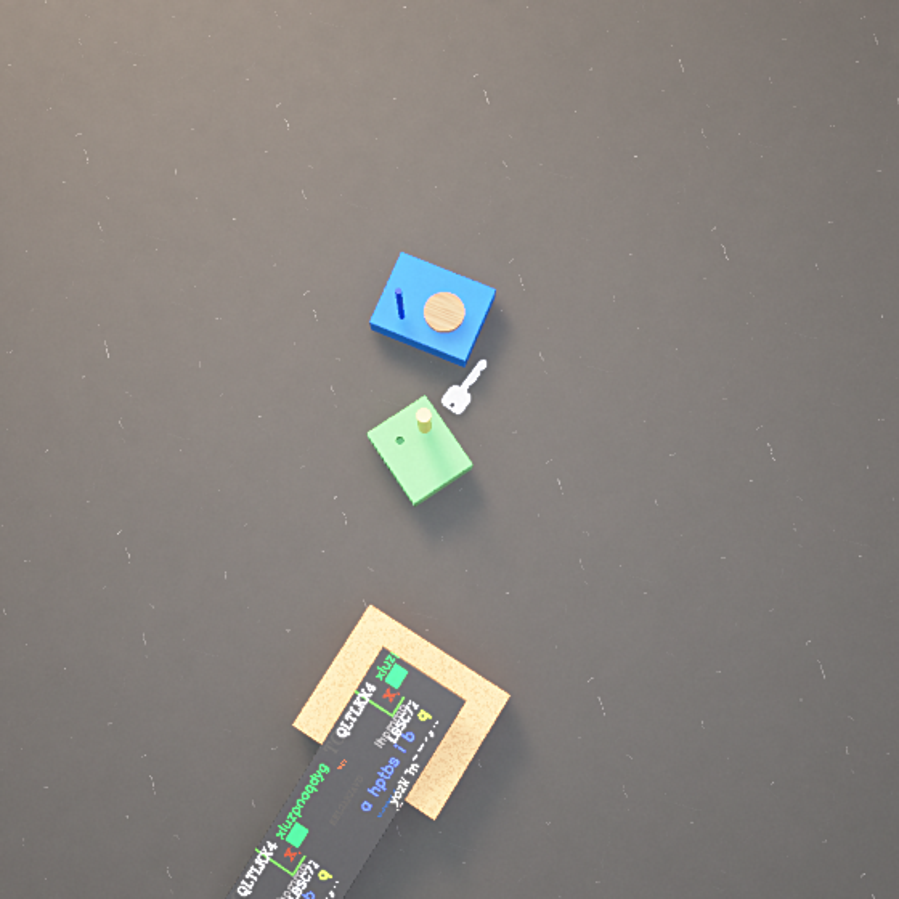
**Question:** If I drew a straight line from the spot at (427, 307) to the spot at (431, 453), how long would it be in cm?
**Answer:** 11.5

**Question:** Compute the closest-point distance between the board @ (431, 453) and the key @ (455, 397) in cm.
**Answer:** 1.0

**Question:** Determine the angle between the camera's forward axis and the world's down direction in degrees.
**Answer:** 11

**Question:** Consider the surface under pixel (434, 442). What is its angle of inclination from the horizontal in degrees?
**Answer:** 1

